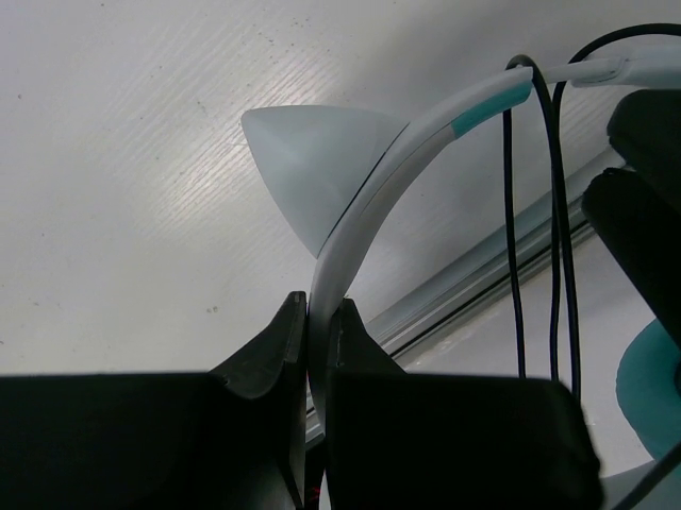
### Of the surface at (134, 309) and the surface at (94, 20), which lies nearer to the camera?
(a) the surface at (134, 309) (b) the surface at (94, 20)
b

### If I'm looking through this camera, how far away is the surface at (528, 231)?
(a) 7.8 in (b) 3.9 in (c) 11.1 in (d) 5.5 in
c

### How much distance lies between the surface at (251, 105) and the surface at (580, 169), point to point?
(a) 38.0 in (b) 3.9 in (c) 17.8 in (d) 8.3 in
d

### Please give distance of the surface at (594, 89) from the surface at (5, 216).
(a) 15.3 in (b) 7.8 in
a

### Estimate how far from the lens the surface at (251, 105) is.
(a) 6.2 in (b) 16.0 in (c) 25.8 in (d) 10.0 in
d

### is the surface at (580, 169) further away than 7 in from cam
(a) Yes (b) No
a

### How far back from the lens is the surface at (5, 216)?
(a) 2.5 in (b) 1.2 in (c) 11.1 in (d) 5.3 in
c

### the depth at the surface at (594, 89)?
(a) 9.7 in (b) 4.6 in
a

